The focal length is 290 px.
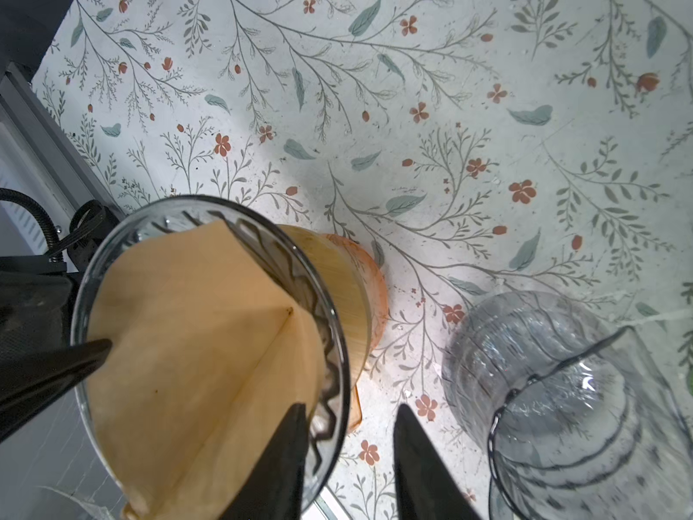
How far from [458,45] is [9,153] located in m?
0.512

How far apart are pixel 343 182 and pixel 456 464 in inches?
8.98

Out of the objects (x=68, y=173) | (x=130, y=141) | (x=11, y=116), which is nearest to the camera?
(x=130, y=141)

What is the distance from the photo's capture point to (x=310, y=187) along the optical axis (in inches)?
9.83

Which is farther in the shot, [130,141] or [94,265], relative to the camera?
[130,141]

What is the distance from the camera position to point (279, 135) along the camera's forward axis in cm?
25.5

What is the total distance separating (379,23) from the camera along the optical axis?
8.86 inches

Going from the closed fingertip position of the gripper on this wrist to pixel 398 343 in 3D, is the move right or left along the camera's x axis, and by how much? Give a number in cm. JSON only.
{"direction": "right", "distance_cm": 4.2}

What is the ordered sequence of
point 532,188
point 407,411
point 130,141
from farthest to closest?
1. point 130,141
2. point 532,188
3. point 407,411

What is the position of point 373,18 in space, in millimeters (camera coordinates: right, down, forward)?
(22, -179, 226)

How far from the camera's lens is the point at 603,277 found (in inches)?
7.67

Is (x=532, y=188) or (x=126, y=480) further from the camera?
(x=532, y=188)

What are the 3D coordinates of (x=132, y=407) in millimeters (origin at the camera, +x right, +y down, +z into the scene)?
(-84, 54, 117)

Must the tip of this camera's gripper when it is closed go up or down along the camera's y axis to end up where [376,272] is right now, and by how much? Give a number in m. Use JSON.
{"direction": "up", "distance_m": 0.039}

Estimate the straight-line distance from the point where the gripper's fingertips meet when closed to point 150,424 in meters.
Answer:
0.082

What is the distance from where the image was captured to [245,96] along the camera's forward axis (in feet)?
0.858

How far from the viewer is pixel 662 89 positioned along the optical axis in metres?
0.179

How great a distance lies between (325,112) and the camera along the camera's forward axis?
242 millimetres

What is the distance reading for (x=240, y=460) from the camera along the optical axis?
0.114 metres

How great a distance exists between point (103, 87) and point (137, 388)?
33.5 cm

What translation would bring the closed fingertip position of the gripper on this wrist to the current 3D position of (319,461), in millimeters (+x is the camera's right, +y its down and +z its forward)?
(-9, 10, -4)

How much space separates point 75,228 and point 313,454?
1.170ft

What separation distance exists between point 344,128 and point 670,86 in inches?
8.45

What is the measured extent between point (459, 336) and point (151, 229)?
7.29 inches

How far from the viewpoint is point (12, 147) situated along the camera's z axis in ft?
1.158

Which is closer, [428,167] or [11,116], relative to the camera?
[428,167]

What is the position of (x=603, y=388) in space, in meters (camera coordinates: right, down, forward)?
(0.177, 0.082, 0.199)
